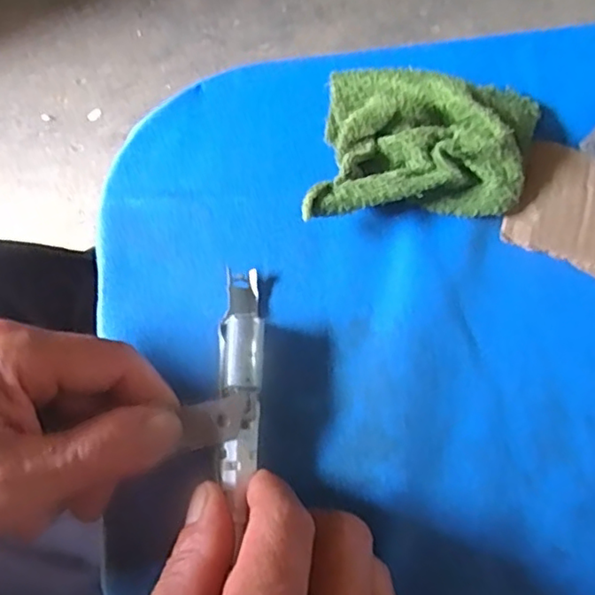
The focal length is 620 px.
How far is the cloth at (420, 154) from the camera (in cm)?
31.6
